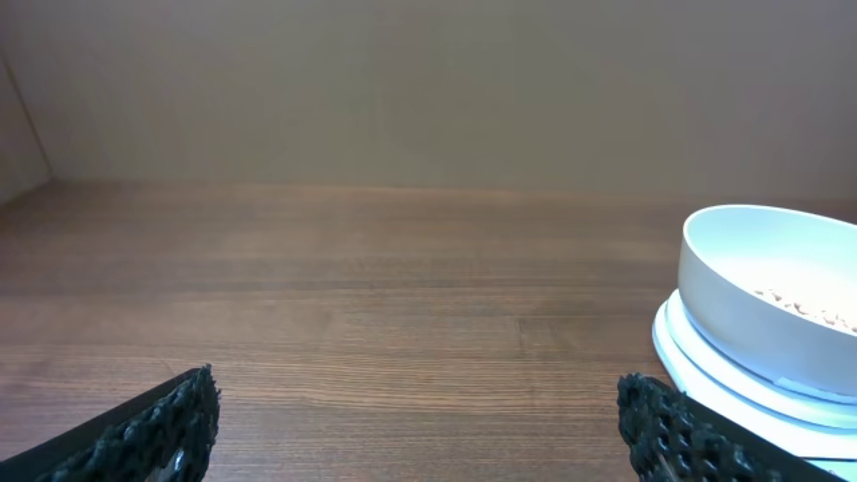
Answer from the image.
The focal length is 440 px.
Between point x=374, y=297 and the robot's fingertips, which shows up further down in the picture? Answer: The robot's fingertips
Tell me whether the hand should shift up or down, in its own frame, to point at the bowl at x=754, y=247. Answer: Down
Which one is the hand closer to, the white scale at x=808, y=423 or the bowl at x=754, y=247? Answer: The white scale
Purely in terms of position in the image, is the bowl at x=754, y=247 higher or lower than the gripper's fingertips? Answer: Higher
